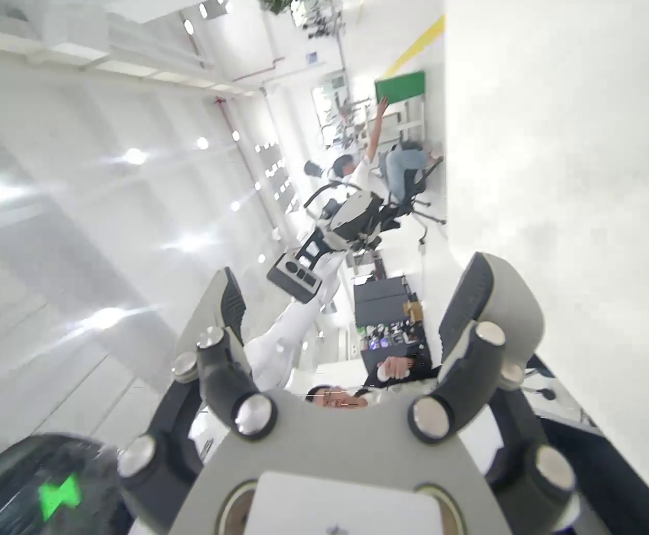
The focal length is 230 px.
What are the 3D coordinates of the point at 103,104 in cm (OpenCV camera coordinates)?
(-342.4, -256.6, 375.3)

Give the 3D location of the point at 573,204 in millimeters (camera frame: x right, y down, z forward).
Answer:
(265, -67, 219)

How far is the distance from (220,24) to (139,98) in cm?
266.4

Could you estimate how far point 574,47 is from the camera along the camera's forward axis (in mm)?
179

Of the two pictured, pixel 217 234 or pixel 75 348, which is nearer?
pixel 75 348

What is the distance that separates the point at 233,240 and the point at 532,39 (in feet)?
18.617

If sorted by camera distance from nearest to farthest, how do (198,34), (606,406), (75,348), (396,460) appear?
(396,460)
(606,406)
(75,348)
(198,34)

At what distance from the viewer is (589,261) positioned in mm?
216

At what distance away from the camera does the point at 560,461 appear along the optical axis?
0.058 m

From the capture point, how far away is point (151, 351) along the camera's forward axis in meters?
4.186

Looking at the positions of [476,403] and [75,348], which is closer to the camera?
[476,403]

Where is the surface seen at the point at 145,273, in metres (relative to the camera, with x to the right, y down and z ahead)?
(-2.895, 0.078, 4.075)

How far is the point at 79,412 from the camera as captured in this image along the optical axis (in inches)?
140.01

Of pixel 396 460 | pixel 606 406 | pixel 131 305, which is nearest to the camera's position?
pixel 396 460

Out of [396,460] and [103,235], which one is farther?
[103,235]

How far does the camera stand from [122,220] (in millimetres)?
3862

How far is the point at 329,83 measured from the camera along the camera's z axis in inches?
203.78

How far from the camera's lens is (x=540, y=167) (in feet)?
0.819

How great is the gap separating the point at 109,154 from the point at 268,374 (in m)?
4.926

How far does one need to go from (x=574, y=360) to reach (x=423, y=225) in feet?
10.922

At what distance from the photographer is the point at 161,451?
0.229 feet

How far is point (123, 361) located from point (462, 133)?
5.147 metres

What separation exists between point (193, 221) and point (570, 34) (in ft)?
17.525
